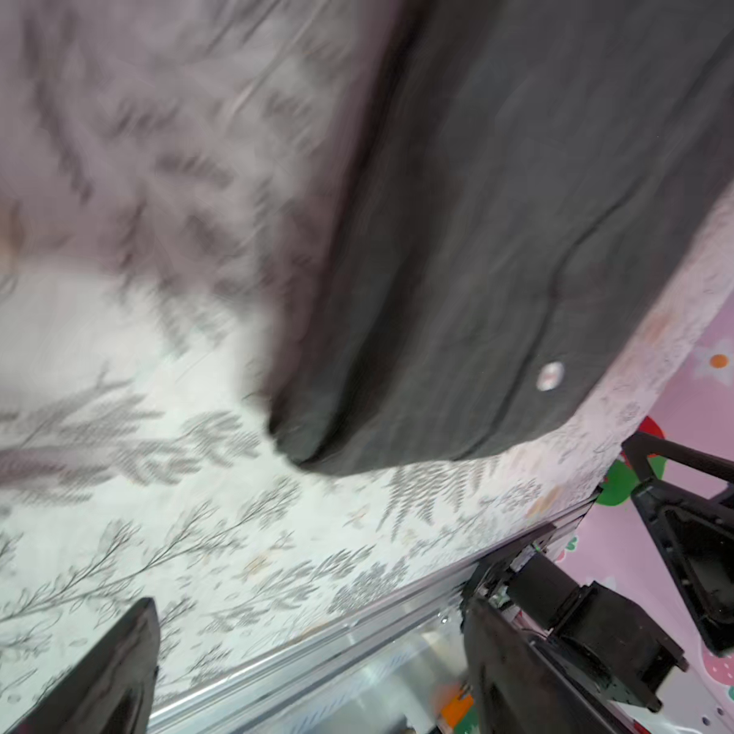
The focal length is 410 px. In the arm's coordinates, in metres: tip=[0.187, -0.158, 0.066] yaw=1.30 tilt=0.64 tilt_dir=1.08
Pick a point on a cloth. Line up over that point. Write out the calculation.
Cloth: pixel (561, 144)
Where the gripper would land: (202, 463)
Error right in the picture ~ 0.097 m
Error up in the picture ~ 0.085 m
Picture right, in the arm's axes = (cos(yaw), sin(yaw)) = (cos(1.30), sin(1.30)) = (0.267, 0.964)
Picture up, in the arm's axes = (-sin(yaw), cos(yaw)) = (-0.964, 0.267)
Move = error right * picture right + error up * picture up = 0.097 * (0.267, 0.964) + 0.085 * (-0.964, 0.267) = (-0.056, 0.116) m
New position = tip + move = (0.187, -0.158) + (-0.056, 0.116) = (0.131, -0.042) m
Length of the move = sqrt((-0.056)**2 + 0.116**2) = 0.129 m
Lined up before moving (within 0.02 m)? 0.129 >= 0.02, so no
